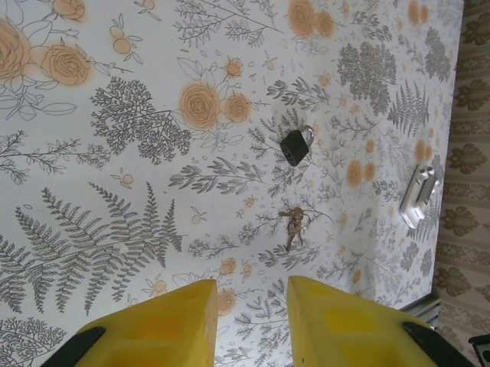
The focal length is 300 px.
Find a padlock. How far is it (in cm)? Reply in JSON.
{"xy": [295, 145], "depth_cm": 33.4}
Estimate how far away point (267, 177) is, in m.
0.330
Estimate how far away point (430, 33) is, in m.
0.541
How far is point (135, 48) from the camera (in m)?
0.233
